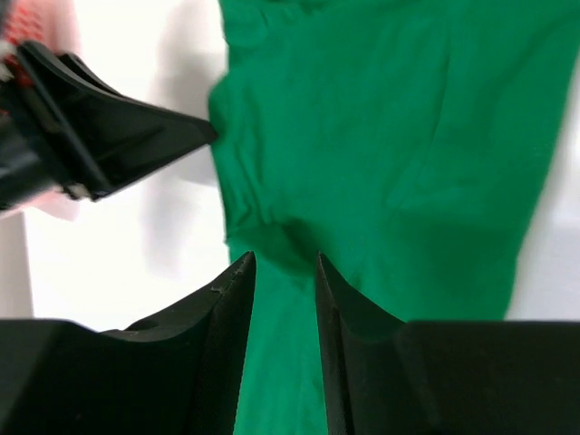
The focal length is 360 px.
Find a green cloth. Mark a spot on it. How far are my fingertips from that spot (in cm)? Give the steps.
Where the fingertips would meet: at (284, 260), depth ≈ 14.9 cm
Green cloth: at (387, 129), depth ≈ 19.7 cm
Forward = object depth - fingertip depth = 19.7 - 14.9 = 4.8 cm
Right of the fingertips ≈ 5.5 cm
Down from the fingertips ≈ -6.7 cm
Straight-line distance = √(forward² + right² + down²) = √(4.8² + 5.5² + (-6.7)²) = 9.9 cm
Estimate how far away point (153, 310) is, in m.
0.38
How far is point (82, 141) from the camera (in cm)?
21.9
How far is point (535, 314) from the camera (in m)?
0.18
